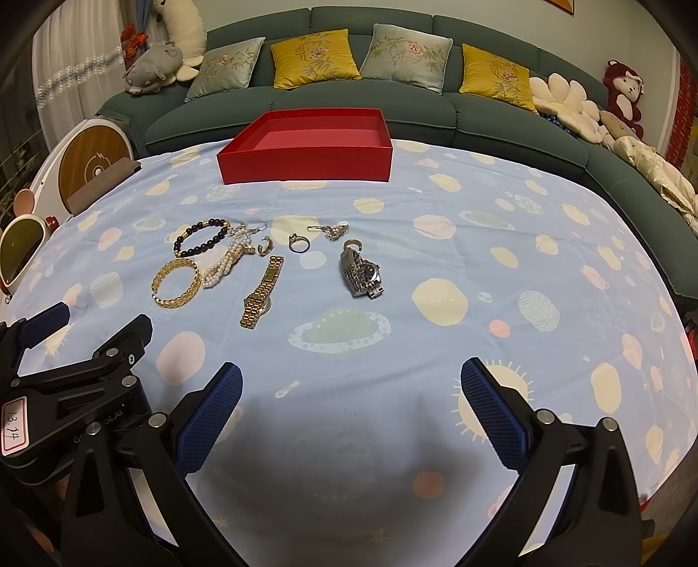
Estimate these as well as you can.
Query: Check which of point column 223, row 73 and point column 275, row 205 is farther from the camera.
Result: Point column 223, row 73
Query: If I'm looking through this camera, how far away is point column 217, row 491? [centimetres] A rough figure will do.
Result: 11 centimeters
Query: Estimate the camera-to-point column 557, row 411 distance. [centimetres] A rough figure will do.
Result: 14 centimeters
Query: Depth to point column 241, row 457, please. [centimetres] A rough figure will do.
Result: 13 centimeters
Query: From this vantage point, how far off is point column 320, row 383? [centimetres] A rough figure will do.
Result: 17 centimeters
